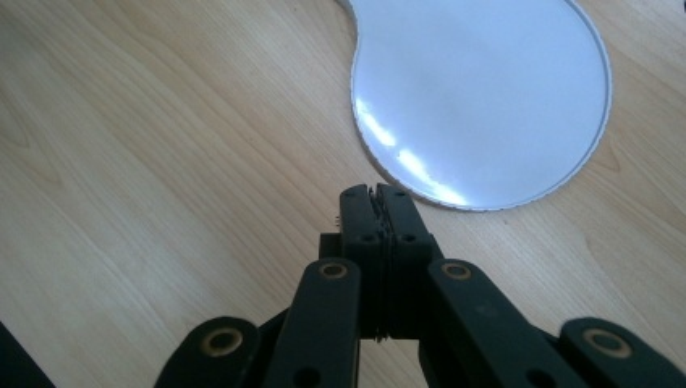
What's the depth to the spot at pixel (x=46, y=21)?
27.1 cm
Who is nearer to the camera, the spot at pixel (x=332, y=286) or the spot at pixel (x=636, y=112)?
The spot at pixel (x=332, y=286)
If I'm looking through this camera, how far away is the spot at pixel (x=34, y=236)?
25.8 cm
Give the depth of the spot at pixel (x=340, y=37) relative to the camera.
25.4 cm
